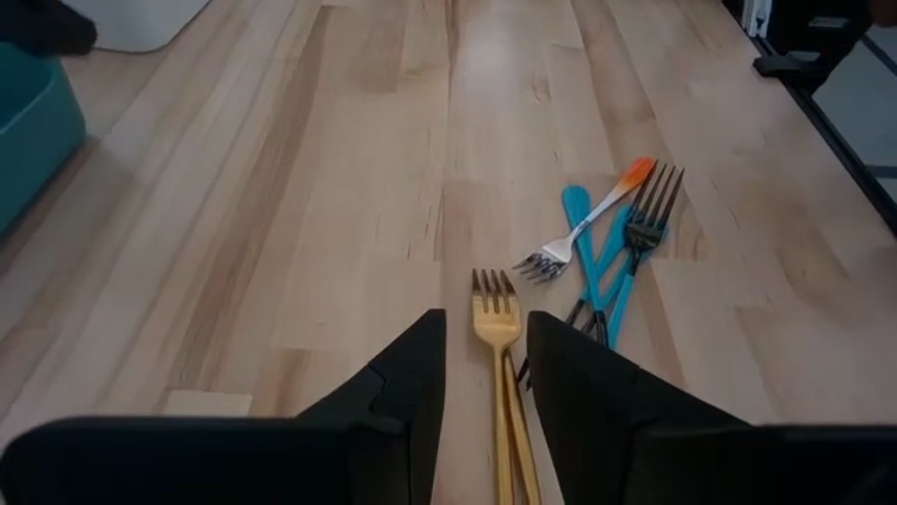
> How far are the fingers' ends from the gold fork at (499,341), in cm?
It's 14 cm.
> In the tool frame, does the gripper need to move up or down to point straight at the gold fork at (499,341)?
You'd move down.
